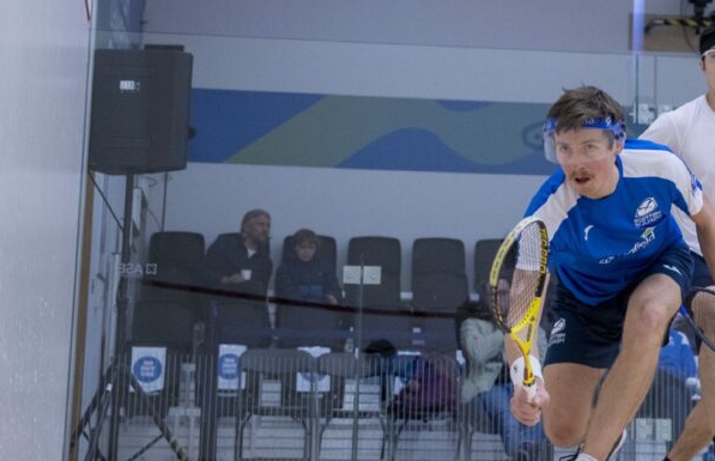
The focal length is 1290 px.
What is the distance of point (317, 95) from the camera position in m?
4.55

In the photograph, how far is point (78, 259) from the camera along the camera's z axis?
391 cm

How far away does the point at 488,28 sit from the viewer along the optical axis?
22.5 ft

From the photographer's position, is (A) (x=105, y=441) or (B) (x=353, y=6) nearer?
(A) (x=105, y=441)

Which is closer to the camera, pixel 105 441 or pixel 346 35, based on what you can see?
pixel 105 441

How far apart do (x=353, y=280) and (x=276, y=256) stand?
277 mm

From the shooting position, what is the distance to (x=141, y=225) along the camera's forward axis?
168 inches

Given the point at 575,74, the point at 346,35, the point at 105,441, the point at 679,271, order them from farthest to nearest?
the point at 346,35 → the point at 575,74 → the point at 105,441 → the point at 679,271

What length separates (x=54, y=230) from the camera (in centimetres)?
324

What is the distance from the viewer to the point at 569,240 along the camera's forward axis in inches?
87.7

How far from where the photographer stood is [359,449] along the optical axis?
408 cm

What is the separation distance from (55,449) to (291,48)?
1714 millimetres

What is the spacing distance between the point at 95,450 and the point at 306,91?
1.46 m

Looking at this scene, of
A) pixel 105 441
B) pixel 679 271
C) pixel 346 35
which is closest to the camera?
pixel 679 271

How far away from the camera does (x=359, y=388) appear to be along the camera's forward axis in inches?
165

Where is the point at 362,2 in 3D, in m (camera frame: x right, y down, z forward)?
(0.03, -1.19, 6.74)

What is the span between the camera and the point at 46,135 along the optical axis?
2.93 m

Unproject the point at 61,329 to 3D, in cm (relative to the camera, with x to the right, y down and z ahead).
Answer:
(-81, 27, 355)

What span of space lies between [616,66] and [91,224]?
1978 millimetres

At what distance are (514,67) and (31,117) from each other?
7.82ft

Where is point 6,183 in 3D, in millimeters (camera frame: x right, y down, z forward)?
(-625, -83, 2295)

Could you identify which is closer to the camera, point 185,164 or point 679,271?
point 679,271

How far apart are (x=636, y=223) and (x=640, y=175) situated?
8cm
